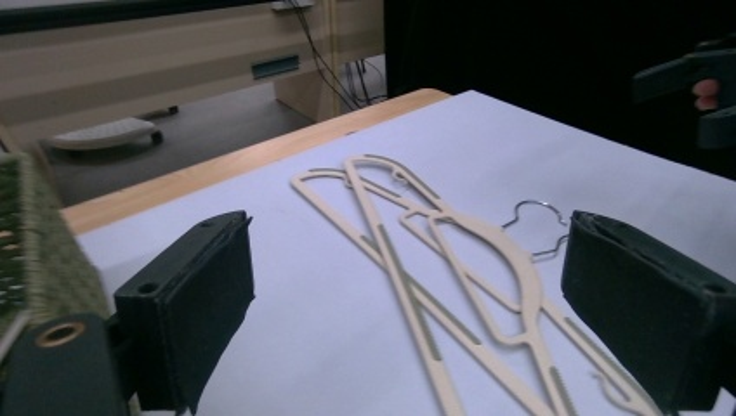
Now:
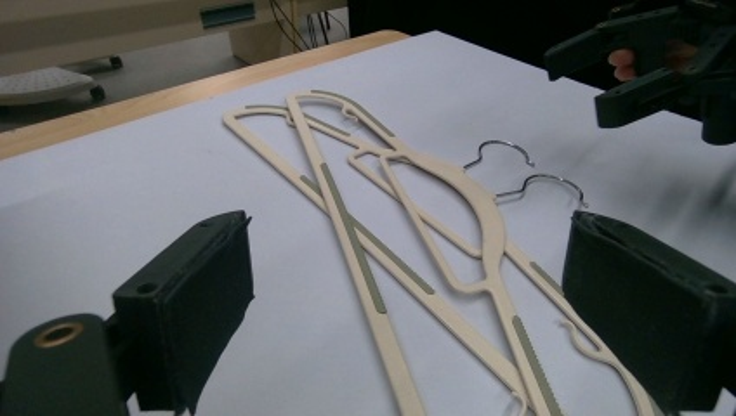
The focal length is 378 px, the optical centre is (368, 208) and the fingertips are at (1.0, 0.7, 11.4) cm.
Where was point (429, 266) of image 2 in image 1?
[475, 318]
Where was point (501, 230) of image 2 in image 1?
[537, 287]
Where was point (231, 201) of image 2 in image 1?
[302, 258]
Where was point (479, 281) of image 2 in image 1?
[520, 334]
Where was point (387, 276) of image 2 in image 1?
[440, 327]
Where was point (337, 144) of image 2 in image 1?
[389, 205]
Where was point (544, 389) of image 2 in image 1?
out of view
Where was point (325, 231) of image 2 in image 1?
[384, 285]
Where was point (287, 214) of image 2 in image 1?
[351, 269]
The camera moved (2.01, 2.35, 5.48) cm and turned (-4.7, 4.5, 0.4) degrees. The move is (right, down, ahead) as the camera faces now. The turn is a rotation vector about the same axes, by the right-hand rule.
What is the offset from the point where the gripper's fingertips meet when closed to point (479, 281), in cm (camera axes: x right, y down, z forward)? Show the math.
In image 1: (520, 334)
Lens distortion: small
Without the rotation = (520, 334) rotated by (4.7, -4.5, -0.4) degrees = (484, 297)
Parallax in y = 297 - 281 = 16 px
Pixels from centre = 297 - 208 = 89 px
Depth = (focal length * move down - pixels from centre * move ahead) / parallax = (378 * 2.35 - 89 * 5.48) / 16 = (888.3 - 487.72) / 16 = 400.58 / 16 = 25.0 cm
Right of the camera = (x - centre x) * depth / focal length = (479 - 368) * 25.0 / 378 = 7.3 cm
Down from the camera = (y - centre y) * depth / focal length = (281 - 208) * 25.0 / 378 = 4.8 cm
From the fingertips = (right, down, depth) - fingertips = (7.3, 4.8, 25.0) - (1.0, 0.7, 11.4) = (6.3, 4.1, 13.6) cm
Is that point where the fingertips would close? no
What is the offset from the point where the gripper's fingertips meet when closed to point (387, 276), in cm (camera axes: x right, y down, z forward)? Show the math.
In image 1: (440, 327)
Lens distortion: small
Without the rotation = (440, 327) rotated by (4.7, -4.5, -0.4) degrees = (409, 292)
Parallax in x = 409 - 387 = 22 px
Pixels from centre = 409 - 368 = 41 px
Depth = (focal length * move right - pixels from centre * move ahead) / parallax = (378 * 2.01 - 41 * 5.48) / 22 = (759.78 - 224.68) / 22 = 535.1 / 22 = 24.3 cm
Right of the camera = (x - centre x) * depth / focal length = (387 - 368) * 24.3 / 378 = 1.2 cm
Down from the camera = (y - centre y) * depth / focal length = (276 - 208) * 24.3 / 378 = 4.4 cm
From the fingertips = (right, down, depth) - fingertips = (1.2, 4.4, 24.3) - (1.0, 0.7, 11.4) = (0.2, 3.7, 12.9) cm
Is that point where the fingertips would close? no
